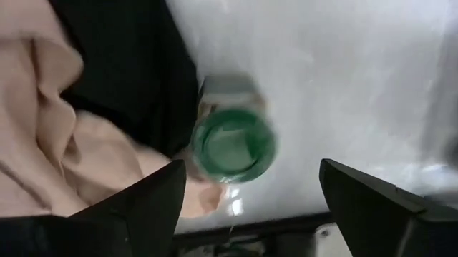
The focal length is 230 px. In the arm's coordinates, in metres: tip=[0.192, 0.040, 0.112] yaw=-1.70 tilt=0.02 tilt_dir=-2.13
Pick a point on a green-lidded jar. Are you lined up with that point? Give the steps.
Green-lidded jar: pixel (235, 145)
Going straight down, the gripper lands at: (250, 149)
Offset right in the picture ≈ -0.008 m
Offset up in the picture ≈ 0.003 m
Picture right, in the arm's axes = (cos(yaw), sin(yaw)) = (cos(-1.70), sin(-1.70)) = (-0.129, -0.992)
Picture up, in the arm's axes = (-sin(yaw), cos(yaw)) = (0.992, -0.129)
Move = offset right × picture right + offset up × picture up = -0.008 × (-0.129, -0.992) + 0.003 × (0.992, -0.129) = (0.004, 0.008) m
Goal = tip + move = (0.192, 0.040) + (0.004, 0.008) = (0.196, 0.048) m
Length of the move = √(0.004² + 0.008²) = 0.009 m
Lined up (within 0.02 m)? 0.009 < 0.02, so yes
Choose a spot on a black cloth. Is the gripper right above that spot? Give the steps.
Black cloth: pixel (137, 65)
Going straight down, the gripper lands at: (250, 149)
Offset right in the picture ≈ -0.077 m
Offset up in the picture ≈ 0.039 m
Picture right, in the arm's axes = (cos(yaw), sin(yaw)) = (cos(-1.70), sin(-1.70)) = (-0.129, -0.992)
Picture up, in the arm's axes = (-sin(yaw), cos(yaw)) = (0.992, -0.129)
Move = offset right × picture right + offset up × picture up = -0.077 × (-0.129, -0.992) + 0.039 × (0.992, -0.129) = (0.049, 0.071) m
Goal = tip + move = (0.192, 0.040) + (0.049, 0.071) = (0.241, 0.111) m
Length of the move = √(0.049² + 0.071²) = 0.086 m
Lined up (within 0.02 m)? 0.086 ≥ 0.02, so no
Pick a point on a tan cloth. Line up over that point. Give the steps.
Tan cloth: pixel (43, 135)
Going straight down, the gripper lands at: (250, 149)
Offset right in the picture ≈ -0.149 m
Offset up in the picture ≈ -0.010 m (measured parallel to the ground, though from here the point appears above the landing spot)
Picture right, in the arm's axes = (cos(yaw), sin(yaw)) = (cos(-1.70), sin(-1.70)) = (-0.129, -0.992)
Picture up, in the arm's axes = (-sin(yaw), cos(yaw)) = (0.992, -0.129)
Move = offset right × picture right + offset up × picture up = -0.149 × (-0.129, -0.992) + (-0.010) × (0.992, -0.129) = (0.009, 0.149) m
Goal = tip + move = (0.192, 0.040) + (0.009, 0.149) = (0.201, 0.189) m
Length of the move = √(0.009² + 0.149²) = 0.149 m
Lined up already (within 0.02 m)? 0.149 ≥ 0.02, so no
